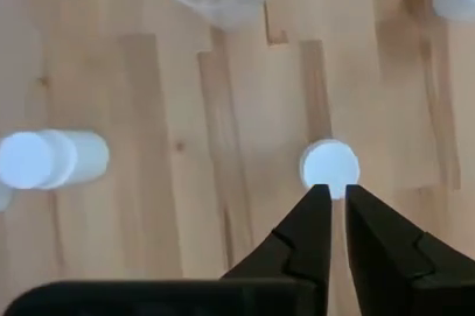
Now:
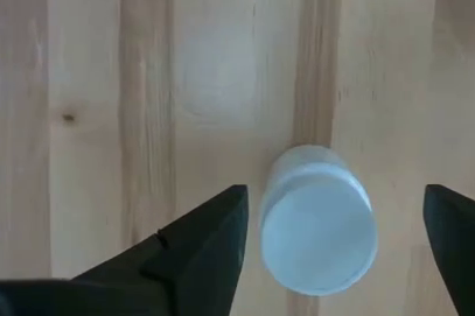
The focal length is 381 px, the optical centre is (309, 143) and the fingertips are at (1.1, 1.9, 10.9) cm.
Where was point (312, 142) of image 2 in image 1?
[322, 138]
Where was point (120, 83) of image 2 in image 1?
[206, 122]
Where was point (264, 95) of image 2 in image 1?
[289, 115]
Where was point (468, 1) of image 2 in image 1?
[396, 39]
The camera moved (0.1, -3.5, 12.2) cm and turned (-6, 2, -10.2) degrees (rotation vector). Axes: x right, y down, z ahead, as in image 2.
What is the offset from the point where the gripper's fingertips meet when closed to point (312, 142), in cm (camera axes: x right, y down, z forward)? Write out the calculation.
Match in image 1: (322, 138)
Lens distortion: small
With the camera's turn undone = (322, 138) rotated by (6, -2, 10.2) degrees = (313, 99)
Disparity in y = 99 - 142 = -43 px
Pixels from centre = 99 - 143 = -44 px
Depth = (focal length * move down - pixels from centre * move ahead) / disparity = (381 * (-3.5) - (-44) * 12.2) / (-43) = (-1333.5 - (-536.8)) / (-43) = -796.7 / (-43) = 18.5 cm
Right of the camera = (x - centre x) * depth / focal length = (312 - 309) * 18.5 / 381 = 0.1 cm
Down from the camera = (y - centre y) * depth / focal length = (142 - 143) * 18.5 / 381 = 0.0 cm
Offset = (right, down, depth) - fingertips = (0.1, 0.0, 18.5) - (1.1, 1.9, 10.9) = (-1.0, -1.9, 7.6) cm
Between the fingers? no
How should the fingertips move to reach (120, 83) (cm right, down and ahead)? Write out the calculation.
Match in image 1: (206, 122)
Lens distortion: small
With the camera's turn undone = (206, 122) rotated by (6, -2, 10.2) degrees = (199, 62)
Disparity in x = 199 - 120 = 79 px
Pixels from centre = 199 - 309 = -110 px
Depth = (focal length * move right - pixels from centre * move ahead) / disparity = (381 * 0.1 - (-110) * 12.2) / 79 = (38.1 - (-1342)) / 79 = 1380.1 / 79 = 17.5 cm
Right of the camera = (x - centre x) * depth / focal length = (120 - 309) * 17.5 / 381 = -8.7 cm
Down from the camera = (y - centre y) * depth / focal length = (83 - 143) * 17.5 / 381 = -2.8 cm
Offset = (right, down, depth) - fingertips = (-8.7, -2.8, 17.5) - (1.1, 1.9, 10.9) = (-9.8, -4.7, 6.6) cm
Between the fingers? no
